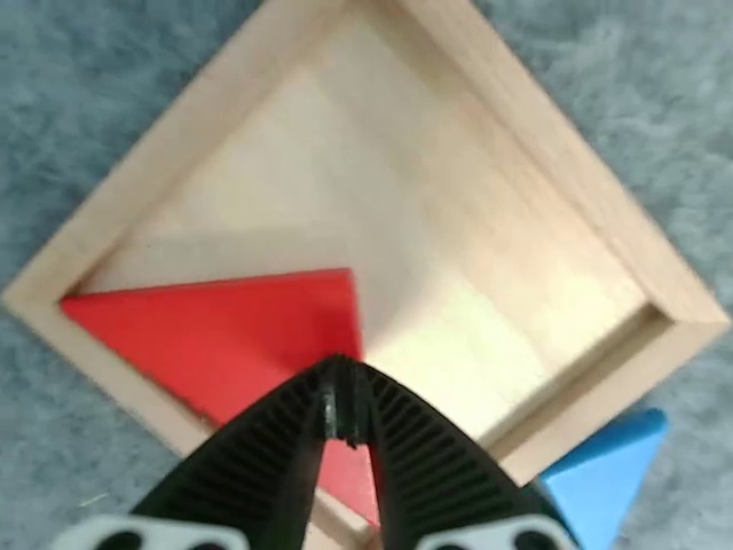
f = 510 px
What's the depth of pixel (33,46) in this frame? The range from the camera to pixel (33,46) is 111 mm.
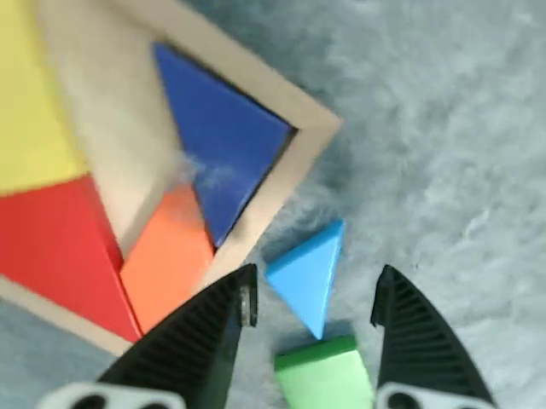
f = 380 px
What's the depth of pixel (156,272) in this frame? The range from the camera to pixel (156,272) is 136 mm.
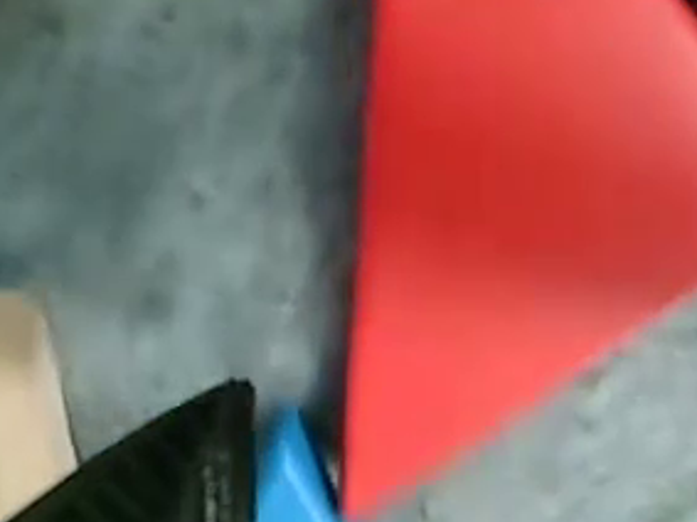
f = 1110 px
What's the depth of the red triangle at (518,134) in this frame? The range from the camera to the red triangle at (518,134) is 112 mm.
